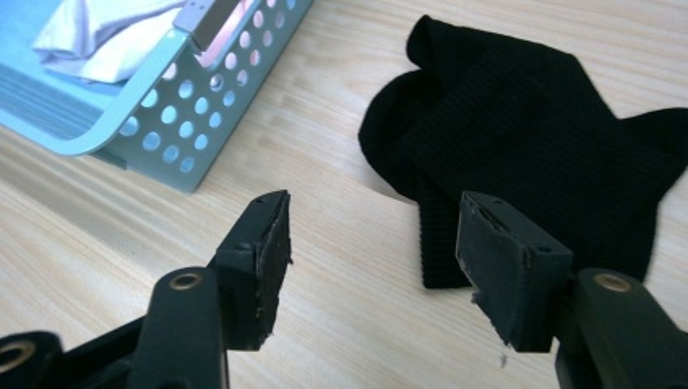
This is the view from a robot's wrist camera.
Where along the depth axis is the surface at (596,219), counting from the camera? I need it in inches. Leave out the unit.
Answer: 6.2
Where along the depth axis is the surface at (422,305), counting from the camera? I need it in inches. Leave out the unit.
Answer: 6.9
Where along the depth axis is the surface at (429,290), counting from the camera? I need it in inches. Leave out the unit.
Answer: 6.9
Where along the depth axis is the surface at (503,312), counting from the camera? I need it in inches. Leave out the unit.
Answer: 3.1
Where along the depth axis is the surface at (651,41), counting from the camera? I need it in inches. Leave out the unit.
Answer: 7.8
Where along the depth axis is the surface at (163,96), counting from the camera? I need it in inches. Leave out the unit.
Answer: 6.2
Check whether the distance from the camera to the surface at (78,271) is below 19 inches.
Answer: yes
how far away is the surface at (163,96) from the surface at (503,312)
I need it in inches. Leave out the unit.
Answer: 6.3
